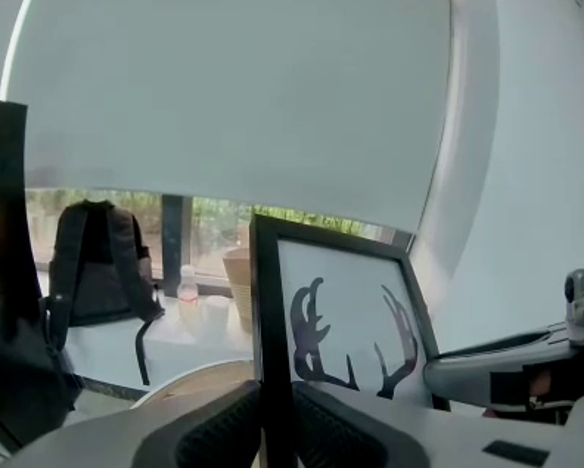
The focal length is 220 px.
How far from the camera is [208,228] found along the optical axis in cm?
104.3

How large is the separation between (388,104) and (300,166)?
14.70 inches

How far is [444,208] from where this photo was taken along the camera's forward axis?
28.94 inches

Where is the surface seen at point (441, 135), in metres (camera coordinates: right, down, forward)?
(0.553, -0.381, 0.743)

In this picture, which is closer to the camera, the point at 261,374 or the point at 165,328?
the point at 261,374

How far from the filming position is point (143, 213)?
2.390 ft

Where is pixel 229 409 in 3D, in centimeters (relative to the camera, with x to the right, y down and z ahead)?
(-2.4, 6.8, 6.8)

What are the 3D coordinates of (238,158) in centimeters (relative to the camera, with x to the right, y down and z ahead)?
(-15.6, -22.7, 64.9)

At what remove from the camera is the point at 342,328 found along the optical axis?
132 millimetres

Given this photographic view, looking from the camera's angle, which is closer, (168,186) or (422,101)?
(168,186)

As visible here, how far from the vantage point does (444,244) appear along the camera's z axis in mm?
712

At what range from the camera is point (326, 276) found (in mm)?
146

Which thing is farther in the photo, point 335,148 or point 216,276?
point 216,276

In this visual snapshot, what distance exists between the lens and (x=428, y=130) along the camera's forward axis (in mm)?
731

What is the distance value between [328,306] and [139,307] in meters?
0.66

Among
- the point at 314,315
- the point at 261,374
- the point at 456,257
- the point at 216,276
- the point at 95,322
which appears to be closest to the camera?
the point at 261,374

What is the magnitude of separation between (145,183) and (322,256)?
0.68 metres

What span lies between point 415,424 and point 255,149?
692 millimetres

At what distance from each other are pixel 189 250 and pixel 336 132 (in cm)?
65.3

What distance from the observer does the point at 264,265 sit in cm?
13.2

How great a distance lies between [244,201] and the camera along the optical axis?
2.232ft

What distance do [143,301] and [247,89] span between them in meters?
0.70

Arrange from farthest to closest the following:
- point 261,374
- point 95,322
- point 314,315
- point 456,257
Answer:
point 456,257
point 95,322
point 314,315
point 261,374
